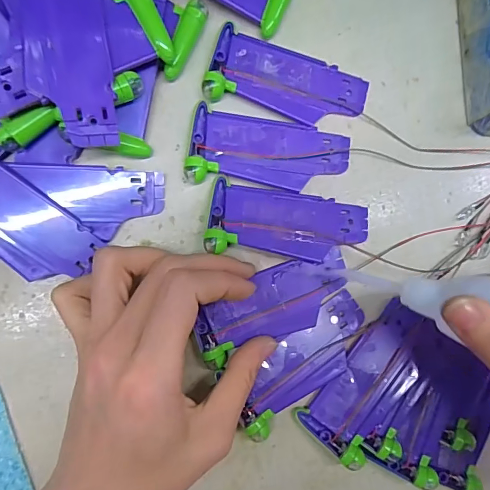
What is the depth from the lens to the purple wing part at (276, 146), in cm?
22.9
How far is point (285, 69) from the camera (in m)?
0.227
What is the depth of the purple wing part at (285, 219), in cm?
22.8
